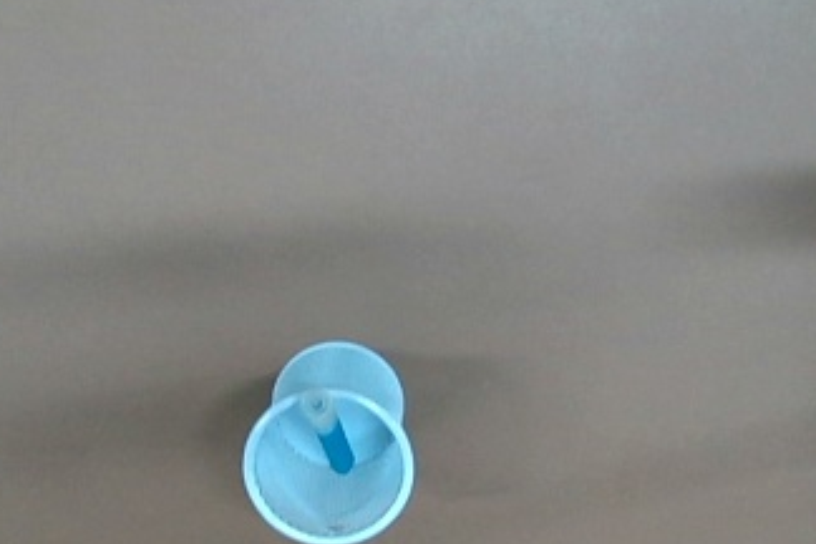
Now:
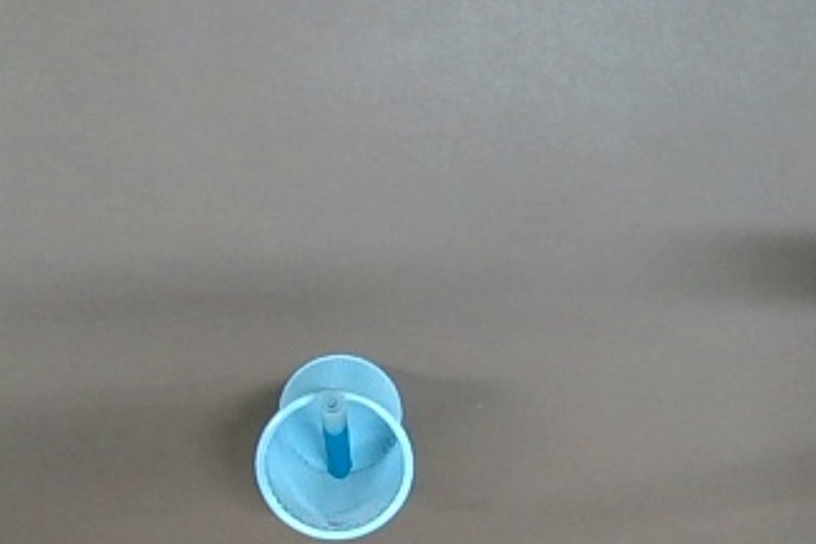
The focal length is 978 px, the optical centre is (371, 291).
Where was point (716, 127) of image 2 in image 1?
[722, 57]
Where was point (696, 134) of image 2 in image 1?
[700, 68]
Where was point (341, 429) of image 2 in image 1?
[332, 427]
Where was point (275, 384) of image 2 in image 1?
[267, 376]
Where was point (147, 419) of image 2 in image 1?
[134, 427]
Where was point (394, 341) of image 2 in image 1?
[388, 323]
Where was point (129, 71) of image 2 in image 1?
[73, 58]
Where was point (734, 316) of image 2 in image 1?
[757, 264]
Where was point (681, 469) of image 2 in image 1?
[711, 434]
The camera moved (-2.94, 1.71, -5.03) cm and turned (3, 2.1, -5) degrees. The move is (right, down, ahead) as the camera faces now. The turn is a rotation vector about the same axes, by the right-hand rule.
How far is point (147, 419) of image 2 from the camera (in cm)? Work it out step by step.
Same point in image 1: (134, 427)
Lens distortion: small
Without the rotation = (134, 427) rotated by (-3, -2.1, 5) degrees = (80, 458)
Disparity in x = 80 - 147 = -67 px
Pixels from centre = 80 - 371 = -291 px
Depth = (focal length * move right - pixels from centre * move ahead) / disparity = (978 * (-2.94) - (-291) * (-5.03)) / (-67) = (-2875.32 - 1463.73) / (-67) = -4339.05 / (-67) = 64.8 cm
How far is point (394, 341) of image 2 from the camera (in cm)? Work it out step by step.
Same point in image 1: (388, 323)
Lens distortion: small
Without the rotation = (388, 323) rotated by (-3, -2.1, 5) degrees = (347, 374)
Disparity in x = 347 - 394 = -47 px
Pixels from centre = 347 - 371 = -24 px
Depth = (focal length * move right - pixels from centre * move ahead) / disparity = (978 * (-2.94) - (-24) * (-5.03)) / (-47) = (-2875.32 - 120.72) / (-47) = -2996.04 / (-47) = 63.7 cm
